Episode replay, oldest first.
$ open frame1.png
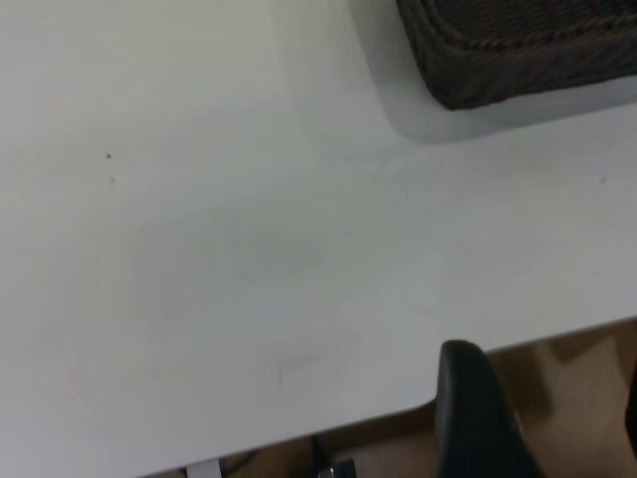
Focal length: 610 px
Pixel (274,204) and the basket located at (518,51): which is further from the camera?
pixel (274,204)
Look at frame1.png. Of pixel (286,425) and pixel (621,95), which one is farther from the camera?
pixel (621,95)
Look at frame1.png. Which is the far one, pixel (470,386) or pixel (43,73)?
pixel (43,73)
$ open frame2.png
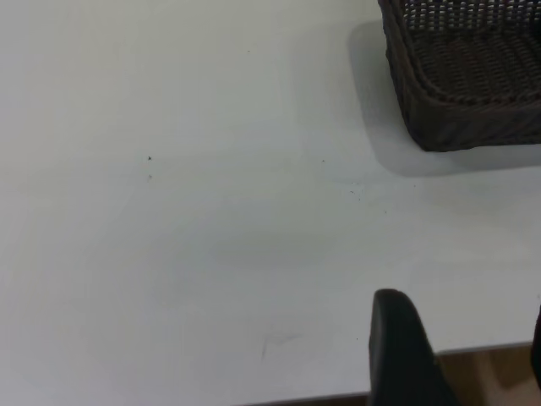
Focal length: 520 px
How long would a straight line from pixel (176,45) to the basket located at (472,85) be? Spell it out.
thirty-one centimetres
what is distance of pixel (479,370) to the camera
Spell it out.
forty-two centimetres
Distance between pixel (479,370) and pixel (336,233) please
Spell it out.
sixteen centimetres
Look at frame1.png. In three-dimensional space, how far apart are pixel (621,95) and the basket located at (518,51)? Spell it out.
sixteen centimetres
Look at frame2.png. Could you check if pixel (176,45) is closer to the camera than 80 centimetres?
yes
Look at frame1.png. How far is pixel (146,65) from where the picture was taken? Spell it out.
forty-nine centimetres
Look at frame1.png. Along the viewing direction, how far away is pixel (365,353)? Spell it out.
forty-two centimetres
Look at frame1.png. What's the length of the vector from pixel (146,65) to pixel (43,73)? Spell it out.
eight centimetres
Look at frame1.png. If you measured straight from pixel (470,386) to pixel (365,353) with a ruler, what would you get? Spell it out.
thirty-one centimetres
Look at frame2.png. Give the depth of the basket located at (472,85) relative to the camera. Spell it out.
fifty-three centimetres
